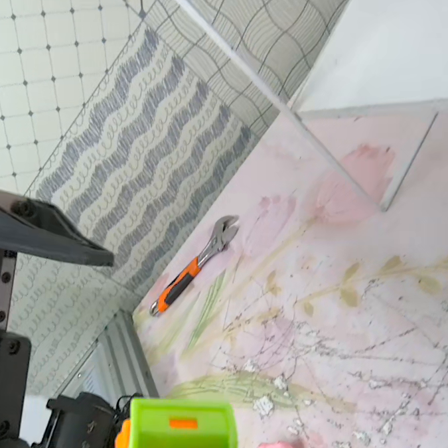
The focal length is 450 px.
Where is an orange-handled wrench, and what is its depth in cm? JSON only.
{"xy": [224, 229], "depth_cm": 69.8}
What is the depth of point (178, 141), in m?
0.758
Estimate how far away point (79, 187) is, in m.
0.733
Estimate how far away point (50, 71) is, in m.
0.655
